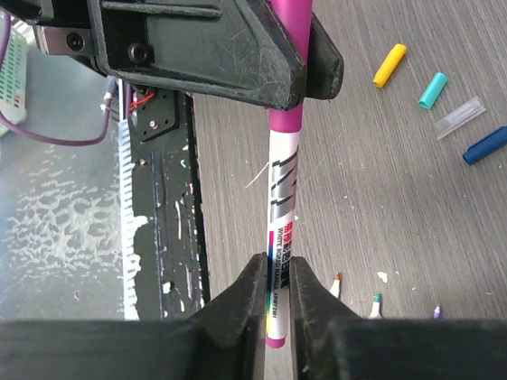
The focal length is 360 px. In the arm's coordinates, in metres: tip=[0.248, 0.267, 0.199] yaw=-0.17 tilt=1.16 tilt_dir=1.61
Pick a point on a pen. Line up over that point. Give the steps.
Pen: at (282, 194)
Where the gripper would land: (370, 286)
Offset right in the picture ~ 0.014 m, ignoring height (the point only appears left of the landing spot because of the viewpoint)
Offset up in the picture ~ 0.021 m
Picture right, in the arm's axes = (cos(yaw), sin(yaw)) = (cos(-0.17), sin(-0.17)) = (0.986, -0.169)
Picture up, in the arm's axes = (-sin(yaw), cos(yaw)) = (0.169, 0.986)
Move = offset right * picture right + offset up * picture up = 0.014 * (0.986, -0.169) + 0.021 * (0.169, 0.986) = (0.017, 0.018) m
New position = tip + move = (0.248, 0.267) + (0.017, 0.018) = (0.265, 0.285) m
Length of the move = sqrt(0.017**2 + 0.018**2) = 0.025 m
Already lined up (within 0.02 m)? 0.025 >= 0.02, so no
